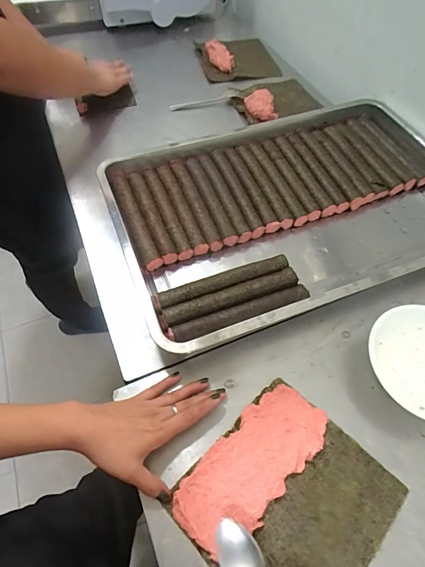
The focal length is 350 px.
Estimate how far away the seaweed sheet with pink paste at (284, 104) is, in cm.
79.4
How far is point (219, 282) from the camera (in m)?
0.51
